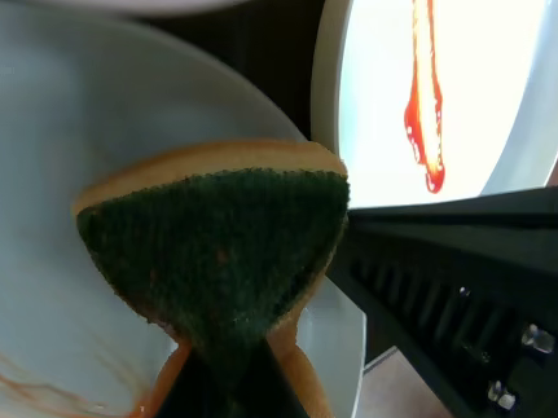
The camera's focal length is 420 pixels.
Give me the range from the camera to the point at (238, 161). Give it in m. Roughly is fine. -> About 0.08 metres.
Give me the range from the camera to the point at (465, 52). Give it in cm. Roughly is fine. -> Approximately 20 centimetres.
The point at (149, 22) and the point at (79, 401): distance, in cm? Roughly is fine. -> My estimate is 11 centimetres.
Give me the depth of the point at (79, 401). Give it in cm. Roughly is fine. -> Looks like 11 centimetres.
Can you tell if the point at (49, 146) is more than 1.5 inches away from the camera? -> Yes
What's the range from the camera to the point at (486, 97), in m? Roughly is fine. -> Its depth is about 0.23 metres.
